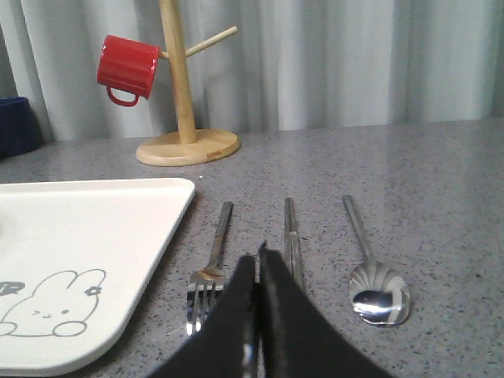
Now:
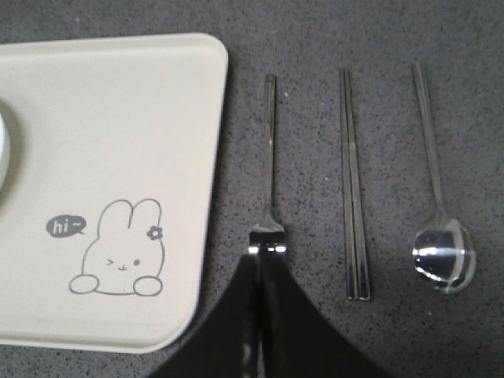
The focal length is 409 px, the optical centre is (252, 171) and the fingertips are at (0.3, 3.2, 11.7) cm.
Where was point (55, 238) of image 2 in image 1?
out of view
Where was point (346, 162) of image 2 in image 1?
[288, 242]
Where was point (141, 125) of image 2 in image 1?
[107, 227]
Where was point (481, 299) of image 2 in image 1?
[422, 330]
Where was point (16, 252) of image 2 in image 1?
out of view
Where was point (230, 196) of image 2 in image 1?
[177, 268]
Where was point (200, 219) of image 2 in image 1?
[141, 280]
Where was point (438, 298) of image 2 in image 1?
[378, 330]
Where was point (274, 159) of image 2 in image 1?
[223, 244]
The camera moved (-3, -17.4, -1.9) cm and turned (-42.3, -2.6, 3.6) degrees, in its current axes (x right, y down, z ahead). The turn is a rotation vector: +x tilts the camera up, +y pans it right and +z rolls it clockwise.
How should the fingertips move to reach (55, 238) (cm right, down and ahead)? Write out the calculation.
Same point in image 1: out of view, so can't triangulate
Estimated depth ≈ 30.8 cm
Right of the camera = (x - centre x) * depth / focal length = (55 - 252) * 30.8 / 409 = -14.8 cm
Down from the camera = (y - centre y) * depth / focal length = (238 - 171) * 30.8 / 409 = 5.0 cm
Offset = (right, down, depth) - fingertips = (-14.8, 5.0, 30.8) - (0.3, 3.2, 11.7) = (-15.1, 1.8, 19.1) cm
Is that point where the fingertips would close? no
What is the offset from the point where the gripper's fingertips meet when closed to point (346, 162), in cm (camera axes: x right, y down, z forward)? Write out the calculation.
Same point in image 1: (288, 242)
Lens distortion: small
With the camera's turn undone = (288, 242) rotated by (42.3, 2.6, -3.6) degrees = (310, -93)
Parallax in y = -93 - 162 = -255 px
Pixels from centre = -93 - 171 = -264 px
Depth = (focal length * move down - pixels from centre * move ahead) / parallax = (409 * (-17.4) - (-264) * (-1.9)) / (-255) = (-7116.6 - 501.6) / (-255) = -7618.2 / (-255) = 29.9 cm
Right of the camera = (x - centre x) * depth / focal length = (346 - 252) * 29.9 / 409 = 6.9 cm
Down from the camera = (y - centre y) * depth / focal length = (162 - 171) * 29.9 / 409 = -0.7 cm
Offset = (right, down, depth) - fingertips = (6.9, -0.7, 29.9) - (0.3, 3.2, 11.7) = (6.6, -3.9, 18.2) cm
Is that point where the fingertips would close? no
